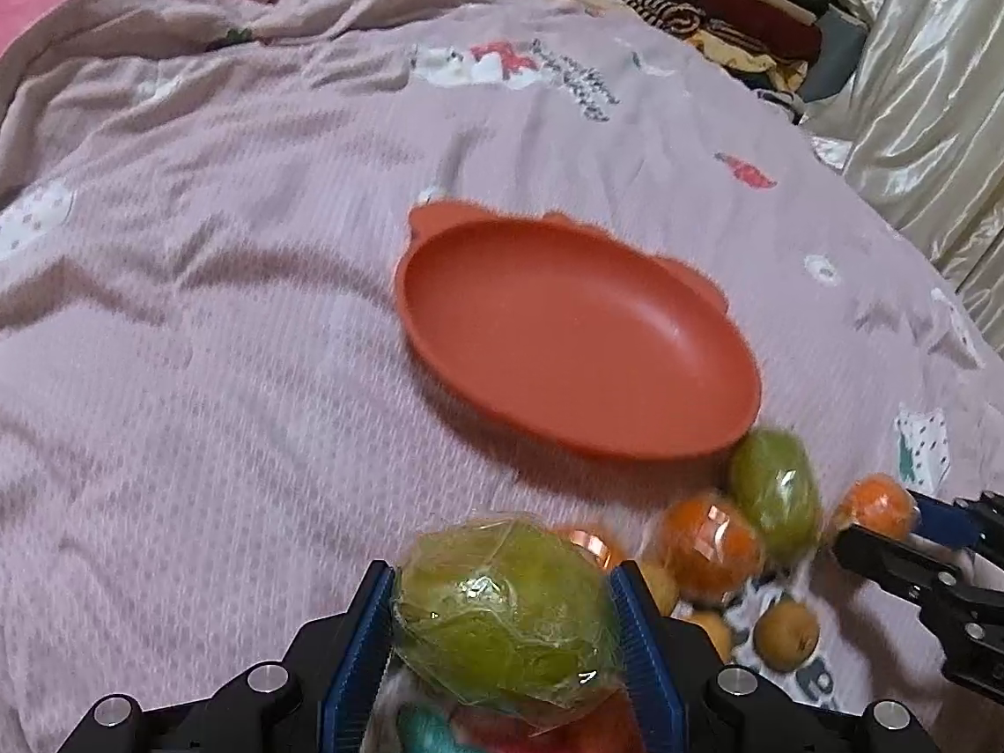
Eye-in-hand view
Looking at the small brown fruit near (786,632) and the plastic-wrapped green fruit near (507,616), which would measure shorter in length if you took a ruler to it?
small brown fruit
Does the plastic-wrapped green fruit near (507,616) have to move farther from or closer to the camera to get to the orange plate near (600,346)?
farther
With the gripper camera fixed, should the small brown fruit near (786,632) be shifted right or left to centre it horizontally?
left
